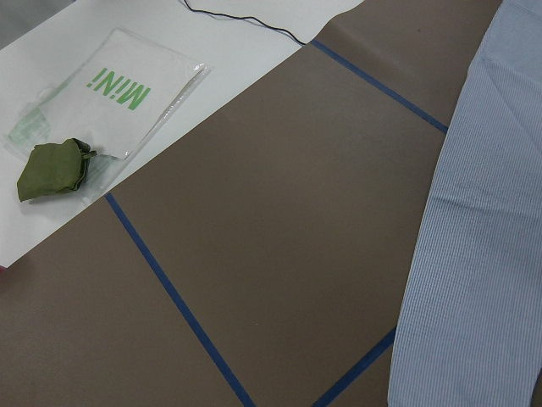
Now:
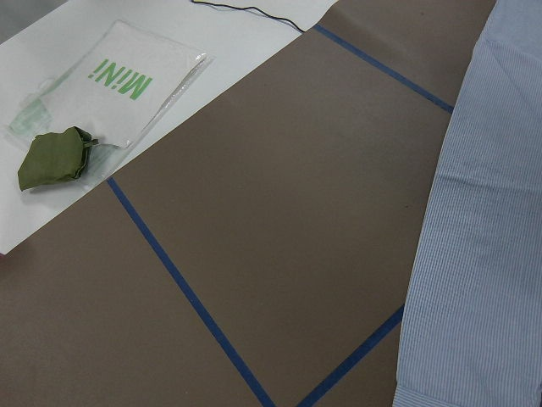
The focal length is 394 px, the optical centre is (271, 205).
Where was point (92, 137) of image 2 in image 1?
[91, 149]
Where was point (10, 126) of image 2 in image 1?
[9, 136]
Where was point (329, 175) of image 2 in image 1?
[325, 194]
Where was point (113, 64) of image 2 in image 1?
[112, 72]
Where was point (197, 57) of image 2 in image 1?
[196, 67]
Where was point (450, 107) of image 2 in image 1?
[445, 127]
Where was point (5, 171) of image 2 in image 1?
[4, 181]
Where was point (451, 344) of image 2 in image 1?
[441, 367]
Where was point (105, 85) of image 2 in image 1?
[104, 94]
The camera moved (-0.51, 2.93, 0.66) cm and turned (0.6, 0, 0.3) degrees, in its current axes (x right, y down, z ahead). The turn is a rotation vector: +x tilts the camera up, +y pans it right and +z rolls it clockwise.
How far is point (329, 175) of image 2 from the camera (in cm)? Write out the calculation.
In image 1: (325, 194)
Lens distortion: small
With the camera's turn undone = (325, 194) rotated by (-0.6, 0, -0.3) degrees = (325, 198)
Shift in y = 198 - 175 = 23 px
Pixels from centre = 198 - 205 = -7 px
Depth = (focal length * move down - pixels from centre * move ahead) / shift = (394 * 2.93 - (-7) * 0.66) / 23 = (1154.42 - (-4.62)) / 23 = 1159.04 / 23 = 50.4 cm
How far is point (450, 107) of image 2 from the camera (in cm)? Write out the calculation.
In image 1: (445, 127)
Lens distortion: small
With the camera's turn undone = (445, 127) rotated by (-0.6, 0, -0.3) degrees = (444, 130)
Shift in y = 130 - 107 = 23 px
Pixels from centre = 130 - 205 = -75 px
Depth = (focal length * move down - pixels from centre * move ahead) / shift = (394 * 2.93 - (-75) * 0.66) / 23 = (1154.42 - (-49.5)) / 23 = 1203.92 / 23 = 52.3 cm
